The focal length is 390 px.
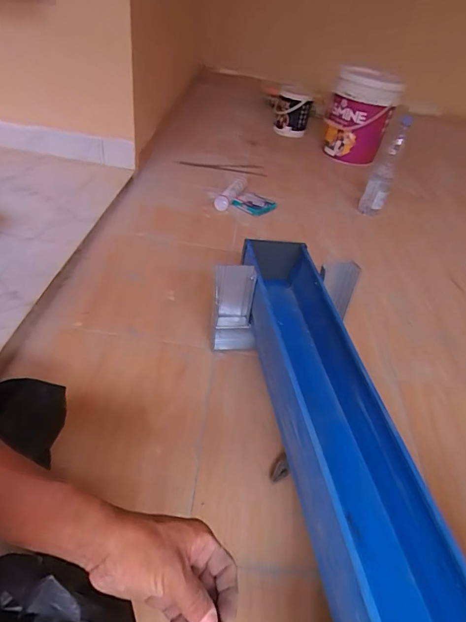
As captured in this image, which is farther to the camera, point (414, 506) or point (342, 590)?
point (414, 506)

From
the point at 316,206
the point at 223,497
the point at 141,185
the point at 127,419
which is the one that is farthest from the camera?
the point at 316,206

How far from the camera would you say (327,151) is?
1.656 meters

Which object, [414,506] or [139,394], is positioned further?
[139,394]

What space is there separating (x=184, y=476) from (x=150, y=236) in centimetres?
67.1

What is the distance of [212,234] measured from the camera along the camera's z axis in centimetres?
113.5

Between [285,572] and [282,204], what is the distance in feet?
3.747

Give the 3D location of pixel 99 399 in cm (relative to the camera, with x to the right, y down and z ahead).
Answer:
(-24.8, 16.4, 71.8)

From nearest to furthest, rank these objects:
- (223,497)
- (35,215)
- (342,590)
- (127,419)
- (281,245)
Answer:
(342,590), (223,497), (127,419), (281,245), (35,215)

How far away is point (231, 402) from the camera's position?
0.723 metres

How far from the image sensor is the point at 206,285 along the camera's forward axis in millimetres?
942

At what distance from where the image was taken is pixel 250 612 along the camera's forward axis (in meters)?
0.509

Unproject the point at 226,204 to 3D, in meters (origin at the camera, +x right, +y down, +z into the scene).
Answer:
(-0.021, -0.342, 1.240)

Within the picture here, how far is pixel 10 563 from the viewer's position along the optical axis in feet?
1.117

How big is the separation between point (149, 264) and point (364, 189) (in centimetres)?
84.7

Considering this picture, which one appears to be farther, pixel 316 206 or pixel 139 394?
pixel 316 206

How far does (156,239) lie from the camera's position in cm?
108.3

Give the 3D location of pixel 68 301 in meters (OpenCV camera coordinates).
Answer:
(-0.358, -0.020, 0.843)

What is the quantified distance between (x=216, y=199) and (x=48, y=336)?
2.301 ft

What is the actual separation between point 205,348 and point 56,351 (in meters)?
0.294

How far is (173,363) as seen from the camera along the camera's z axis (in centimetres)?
78.4

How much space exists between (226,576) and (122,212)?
97.3 cm

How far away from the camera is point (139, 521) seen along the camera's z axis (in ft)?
1.043
